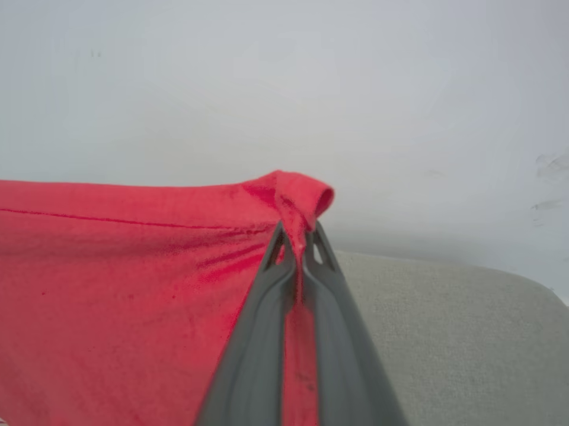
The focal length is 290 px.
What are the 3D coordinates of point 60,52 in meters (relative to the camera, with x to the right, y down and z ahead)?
(-0.367, -0.263, 0.467)

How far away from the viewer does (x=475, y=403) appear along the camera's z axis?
0.955ft

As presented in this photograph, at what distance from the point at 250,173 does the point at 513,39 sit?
0.439 meters

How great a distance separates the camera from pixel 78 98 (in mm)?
522

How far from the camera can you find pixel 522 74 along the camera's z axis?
0.356 meters

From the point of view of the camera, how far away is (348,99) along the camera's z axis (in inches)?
16.85

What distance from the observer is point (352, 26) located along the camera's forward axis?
0.364 m

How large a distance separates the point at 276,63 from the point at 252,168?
198 millimetres

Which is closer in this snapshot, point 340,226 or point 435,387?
point 435,387

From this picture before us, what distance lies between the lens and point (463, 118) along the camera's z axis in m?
0.411

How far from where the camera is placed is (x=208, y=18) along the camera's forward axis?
0.392 metres

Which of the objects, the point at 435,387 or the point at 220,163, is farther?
the point at 220,163

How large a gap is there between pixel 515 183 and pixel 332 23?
0.391m

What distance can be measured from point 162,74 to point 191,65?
2.21 inches

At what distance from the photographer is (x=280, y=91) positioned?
441mm

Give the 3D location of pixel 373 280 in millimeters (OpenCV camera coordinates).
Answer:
(127, 96, 410)

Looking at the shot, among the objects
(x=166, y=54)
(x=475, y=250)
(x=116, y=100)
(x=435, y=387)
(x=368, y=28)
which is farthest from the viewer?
(x=475, y=250)

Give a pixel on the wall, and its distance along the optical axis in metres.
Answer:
[450, 88], 0.388 metres
